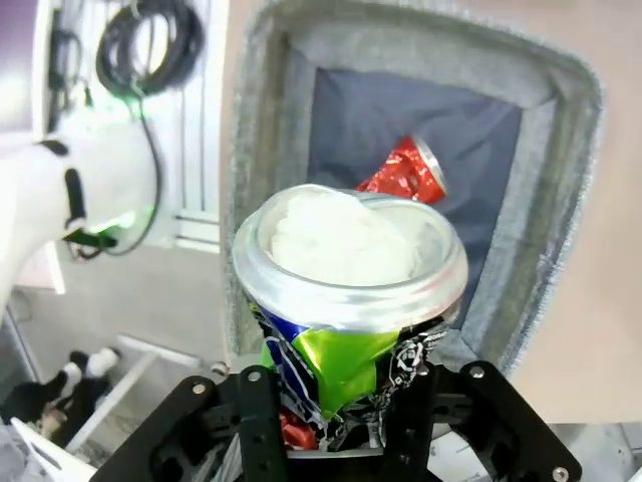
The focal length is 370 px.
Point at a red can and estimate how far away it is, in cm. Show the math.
Pixel: (411, 175)
Endpoints: (386, 162), (430, 203)
Size in the image = √((430 − 386)² + (203 − 162)²) = 60 px
Real size ≈ 4.1 cm
Depth = focal length × real size ÷ size in the image = 370 × 4.1 ÷ 60 = 25.3 cm
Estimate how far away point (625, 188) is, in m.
0.243
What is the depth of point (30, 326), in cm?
188.0
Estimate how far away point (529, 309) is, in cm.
24.3
